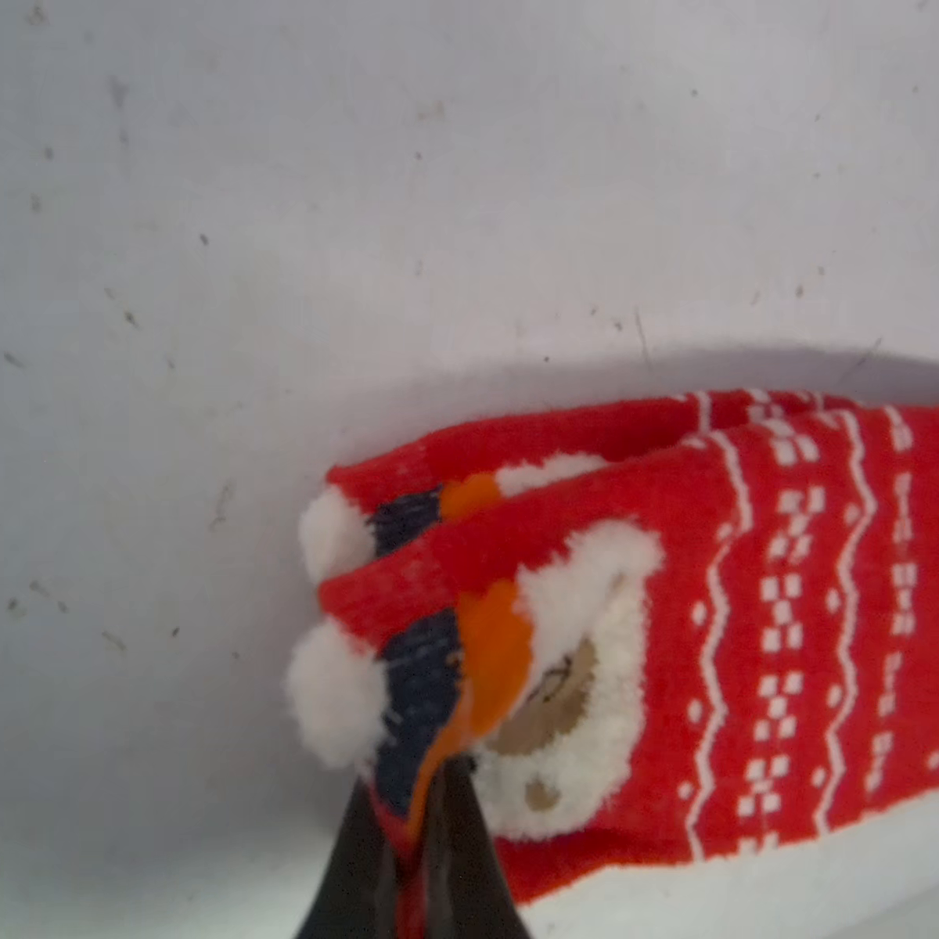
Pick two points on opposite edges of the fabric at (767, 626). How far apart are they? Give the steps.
Physical span ≈ 8.4 cm
Opposite edges: (731, 392), (801, 839)
Span in the image = √((801 - 731)² + (839 - 392)²) = 452 px
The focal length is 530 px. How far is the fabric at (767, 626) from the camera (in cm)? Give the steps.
Depth = focal length · physical span / span in the image = 530 · 8.4 / 452 = 9.8 cm
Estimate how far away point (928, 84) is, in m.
0.105
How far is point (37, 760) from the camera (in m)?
0.083
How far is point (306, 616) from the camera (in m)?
0.091
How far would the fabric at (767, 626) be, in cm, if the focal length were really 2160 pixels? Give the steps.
Depth = focal length · physical span / span in the image = 2160 · 8.4 / 452 = 40.1 cm
